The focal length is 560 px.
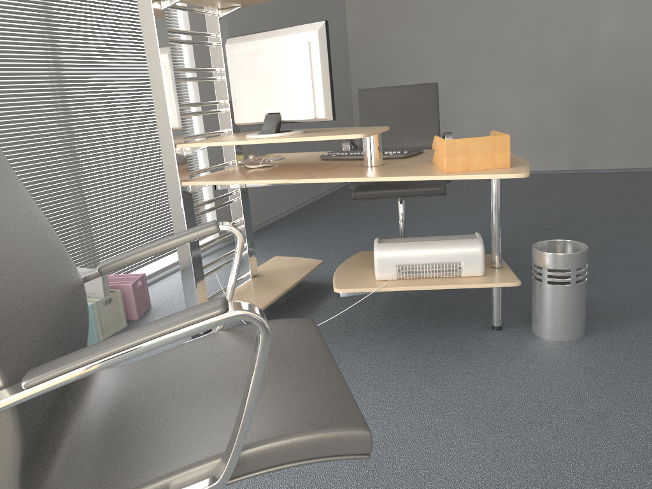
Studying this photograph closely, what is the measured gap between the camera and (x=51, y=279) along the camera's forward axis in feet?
3.36

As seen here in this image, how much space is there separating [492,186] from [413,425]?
1012mm

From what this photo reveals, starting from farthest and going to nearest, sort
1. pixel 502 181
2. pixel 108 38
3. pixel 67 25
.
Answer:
pixel 502 181 > pixel 108 38 > pixel 67 25

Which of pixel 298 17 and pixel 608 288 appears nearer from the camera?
pixel 608 288

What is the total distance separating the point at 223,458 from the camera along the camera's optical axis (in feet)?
2.71

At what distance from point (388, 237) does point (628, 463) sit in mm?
2649

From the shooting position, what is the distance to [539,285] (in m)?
2.27

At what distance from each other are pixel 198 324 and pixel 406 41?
615 centimetres

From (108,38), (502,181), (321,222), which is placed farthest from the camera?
(502,181)

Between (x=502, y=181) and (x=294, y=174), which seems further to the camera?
(x=502, y=181)

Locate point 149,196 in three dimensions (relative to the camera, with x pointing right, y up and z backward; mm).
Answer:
(-1124, 306, -3591)

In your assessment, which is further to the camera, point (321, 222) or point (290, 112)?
point (321, 222)

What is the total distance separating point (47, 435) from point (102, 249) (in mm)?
2486

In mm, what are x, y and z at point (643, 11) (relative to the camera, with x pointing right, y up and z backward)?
(3031, 2228, -5391)

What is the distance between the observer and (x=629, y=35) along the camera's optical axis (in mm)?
5489

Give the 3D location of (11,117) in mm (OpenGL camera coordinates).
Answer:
(-1497, 604, -2685)

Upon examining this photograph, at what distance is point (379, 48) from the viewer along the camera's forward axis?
644 centimetres

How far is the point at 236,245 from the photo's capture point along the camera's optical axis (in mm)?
1277

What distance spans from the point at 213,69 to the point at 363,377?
1577 millimetres

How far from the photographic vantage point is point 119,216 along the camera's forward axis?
11.0ft

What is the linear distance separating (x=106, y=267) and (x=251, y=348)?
0.36 m

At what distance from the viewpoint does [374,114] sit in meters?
3.37

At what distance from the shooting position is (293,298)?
3.01 metres
